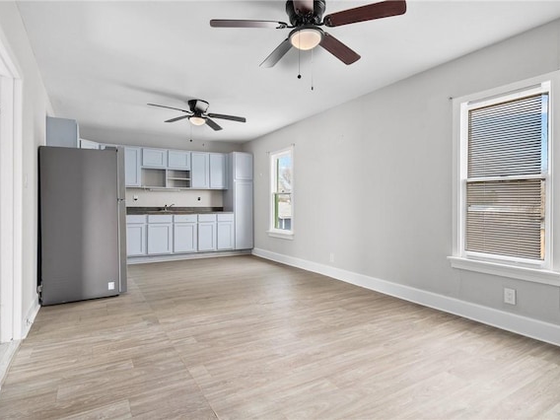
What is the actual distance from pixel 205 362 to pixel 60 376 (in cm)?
95

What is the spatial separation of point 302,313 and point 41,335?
7.92 feet

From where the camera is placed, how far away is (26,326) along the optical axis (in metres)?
3.10

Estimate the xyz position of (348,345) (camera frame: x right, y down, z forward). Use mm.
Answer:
(563, 1111, 2746)

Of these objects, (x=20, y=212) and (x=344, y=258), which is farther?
(x=344, y=258)

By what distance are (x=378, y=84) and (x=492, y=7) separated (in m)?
1.73

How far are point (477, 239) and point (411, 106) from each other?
67.6 inches

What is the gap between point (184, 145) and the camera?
26.0ft

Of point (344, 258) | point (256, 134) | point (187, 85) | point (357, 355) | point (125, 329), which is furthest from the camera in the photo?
point (256, 134)

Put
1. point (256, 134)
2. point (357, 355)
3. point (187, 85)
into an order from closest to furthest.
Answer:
point (357, 355) → point (187, 85) → point (256, 134)

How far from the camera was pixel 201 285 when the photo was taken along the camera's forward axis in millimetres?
4935

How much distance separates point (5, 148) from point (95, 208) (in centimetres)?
148

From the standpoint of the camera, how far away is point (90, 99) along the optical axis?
488 cm

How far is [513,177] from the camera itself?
10.0 feet

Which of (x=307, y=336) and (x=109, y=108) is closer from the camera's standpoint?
(x=307, y=336)

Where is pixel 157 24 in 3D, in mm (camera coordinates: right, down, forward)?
(-1035, -1571, 2874)

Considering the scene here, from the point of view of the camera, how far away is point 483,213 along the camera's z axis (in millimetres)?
3323

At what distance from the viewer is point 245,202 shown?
7.86 meters

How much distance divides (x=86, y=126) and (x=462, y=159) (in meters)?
6.61

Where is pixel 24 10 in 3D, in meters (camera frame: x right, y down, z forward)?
(-2.01, -1.57, 2.70)

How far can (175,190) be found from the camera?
775cm

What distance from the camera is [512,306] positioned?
9.87 feet

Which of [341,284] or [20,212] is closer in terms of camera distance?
[20,212]
